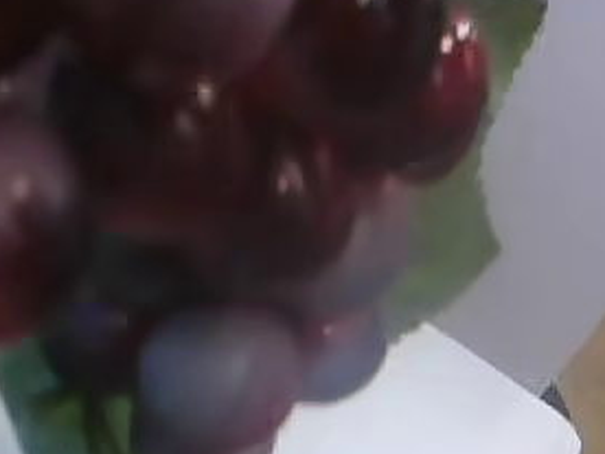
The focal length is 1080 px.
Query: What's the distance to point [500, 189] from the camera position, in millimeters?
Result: 1169 mm.
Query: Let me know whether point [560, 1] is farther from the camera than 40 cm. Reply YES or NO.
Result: YES.
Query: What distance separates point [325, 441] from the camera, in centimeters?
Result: 62.9 cm.
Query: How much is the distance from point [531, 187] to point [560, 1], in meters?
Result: 0.199 m.
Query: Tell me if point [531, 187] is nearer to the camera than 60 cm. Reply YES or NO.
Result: NO.
